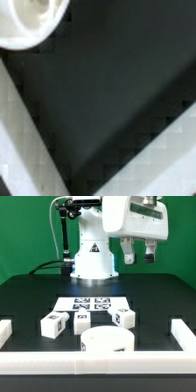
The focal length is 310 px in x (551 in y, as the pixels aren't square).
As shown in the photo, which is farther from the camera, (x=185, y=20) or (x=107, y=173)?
(x=107, y=173)

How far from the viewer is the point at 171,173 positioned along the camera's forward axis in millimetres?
229

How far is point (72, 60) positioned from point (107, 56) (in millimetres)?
29

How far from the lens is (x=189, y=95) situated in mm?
242

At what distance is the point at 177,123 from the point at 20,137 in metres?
0.125

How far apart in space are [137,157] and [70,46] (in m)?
0.076

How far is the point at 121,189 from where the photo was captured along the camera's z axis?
0.256 meters

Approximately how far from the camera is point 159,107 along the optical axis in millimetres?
249

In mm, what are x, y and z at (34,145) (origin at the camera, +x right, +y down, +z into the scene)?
(-53, 22, 263)

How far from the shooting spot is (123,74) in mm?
245

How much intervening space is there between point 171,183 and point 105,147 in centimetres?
6.0

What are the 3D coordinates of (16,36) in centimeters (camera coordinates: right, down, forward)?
(-5.6, -2.4, 21.8)

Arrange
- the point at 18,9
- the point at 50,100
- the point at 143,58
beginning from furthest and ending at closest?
1. the point at 50,100
2. the point at 143,58
3. the point at 18,9

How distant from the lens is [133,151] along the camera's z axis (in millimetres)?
263

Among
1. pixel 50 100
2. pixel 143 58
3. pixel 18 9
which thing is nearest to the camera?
pixel 18 9

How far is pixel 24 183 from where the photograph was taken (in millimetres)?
254

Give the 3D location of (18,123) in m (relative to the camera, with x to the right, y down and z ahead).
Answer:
(-0.064, 0.012, 0.256)

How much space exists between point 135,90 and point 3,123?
0.340 feet

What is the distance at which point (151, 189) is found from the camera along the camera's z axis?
0.775ft

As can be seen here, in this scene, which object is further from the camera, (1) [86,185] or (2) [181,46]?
(1) [86,185]

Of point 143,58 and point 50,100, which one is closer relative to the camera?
point 143,58

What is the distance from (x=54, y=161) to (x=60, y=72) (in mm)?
51

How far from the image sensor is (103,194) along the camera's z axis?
26.9cm
